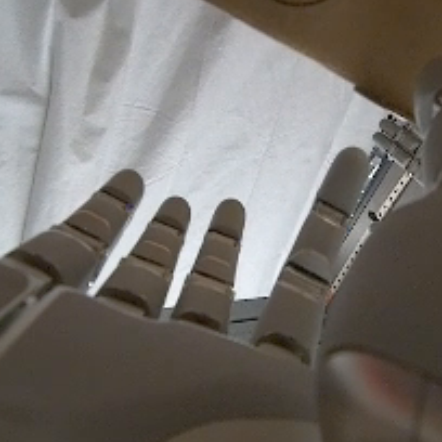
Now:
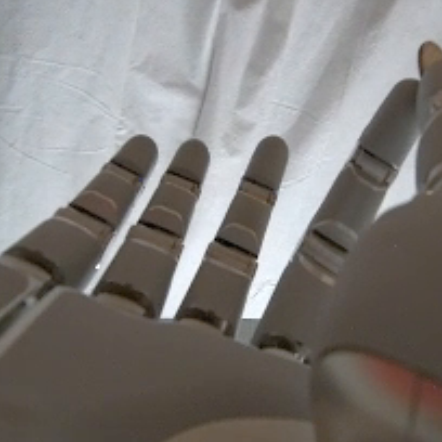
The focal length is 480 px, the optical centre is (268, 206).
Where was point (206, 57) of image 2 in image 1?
[46, 64]
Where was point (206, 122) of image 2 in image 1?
[53, 130]
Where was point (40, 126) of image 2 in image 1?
out of view
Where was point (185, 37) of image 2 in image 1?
[19, 45]
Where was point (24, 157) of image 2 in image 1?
out of view
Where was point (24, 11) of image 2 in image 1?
out of view
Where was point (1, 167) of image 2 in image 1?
out of view
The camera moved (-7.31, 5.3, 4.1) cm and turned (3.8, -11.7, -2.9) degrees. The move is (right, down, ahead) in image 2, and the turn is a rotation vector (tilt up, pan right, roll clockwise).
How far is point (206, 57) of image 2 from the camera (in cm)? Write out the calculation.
In image 1: (46, 64)
Lens distortion: small, but non-square pixels can throw off triangulation
Estimated depth ≈ 71.9 cm
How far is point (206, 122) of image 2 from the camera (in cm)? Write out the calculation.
In image 1: (53, 130)
Lens distortion: small, but non-square pixels can throw off triangulation
Estimated depth ≈ 76.4 cm
